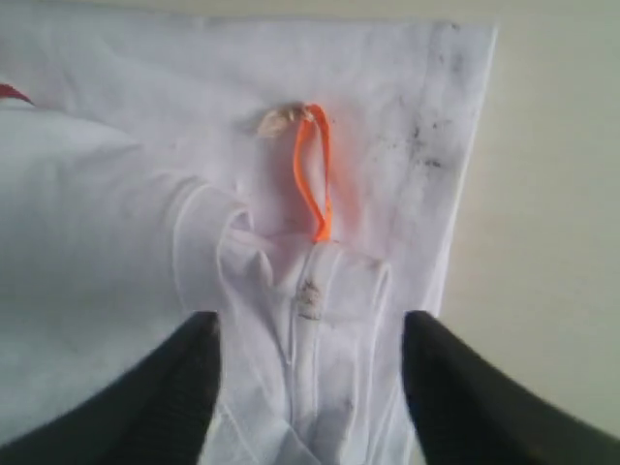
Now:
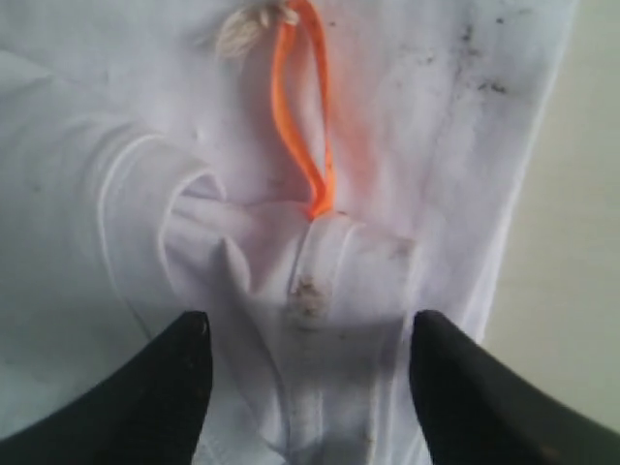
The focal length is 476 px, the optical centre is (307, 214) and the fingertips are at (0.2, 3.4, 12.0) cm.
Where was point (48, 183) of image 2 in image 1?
[137, 213]
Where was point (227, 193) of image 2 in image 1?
[254, 227]
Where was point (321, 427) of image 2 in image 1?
[316, 398]
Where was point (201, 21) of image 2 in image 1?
[248, 115]
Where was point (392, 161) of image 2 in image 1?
[371, 208]
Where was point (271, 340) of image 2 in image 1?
[282, 328]
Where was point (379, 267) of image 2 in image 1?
[359, 276]
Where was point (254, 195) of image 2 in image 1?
[274, 229]
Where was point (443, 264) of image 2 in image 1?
[405, 277]
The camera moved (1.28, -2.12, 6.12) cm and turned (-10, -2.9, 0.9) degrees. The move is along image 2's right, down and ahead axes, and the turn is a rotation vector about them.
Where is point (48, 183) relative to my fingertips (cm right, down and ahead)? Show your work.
Match in image 1: (137, 213)
Lens distortion: small
Corrected for the turn = (137, 213) rotated by (10, 2.9, -0.9) degrees = (161, 132)
Disparity in x = 161 − 48 = 113 px
Pixels from centre = 161 − 307 = -146 px
Depth = (focal length × move right − pixels from centre × move ahead) ÷ disparity = (476 × 1.28 − (-146) × 6.12) ÷ 113 = (609.28 − (-893.52)) ÷ 113 = 1502.8 ÷ 113 = 13.3 cm
Right of the camera ≈ -7.1 cm
Down from the camera ≈ -0.8 cm
Offset = (right, down, depth) − fingertips = (-7.1, -0.8, 13.3) − (0.2, 3.4, 12.0) = (-7.3, -4.2, 1.3) cm
Between the fingers? no
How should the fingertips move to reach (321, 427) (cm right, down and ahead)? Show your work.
Match in image 1: (316, 398)
Lens distortion: small
Corrected for the turn = (316, 398) rotated by (10, 2.9, -0.9) degrees = (341, 308)
Disparity in y = 308 − 427 = -119 px
Pixels from centre = 308 − 214 = 94 px
Depth = (focal length × move down − pixels from centre × move ahead) ÷ disparity = (476 × (-2.12) − 94 × 6.12) ÷ (-119) = (-1009.12 − 575.28) ÷ (-119) = -1584.4 ÷ (-119) = 13.3 cm
Right of the camera = (x − centre x) × depth ÷ focal length = (321 − 307) × 13.3 ÷ 476 = 0.4 cm
Down from the camera = (y − centre y) × depth ÷ focal length = (427 − 214) × 13.3 ÷ 476 = 6.0 cm
Offset = (right, down, depth) − fingertips = (0.4, 6.0, 13.3) − (0.2, 3.4, 12.0) = (0.2, 2.6, 1.3) cm
Between the fingers? no
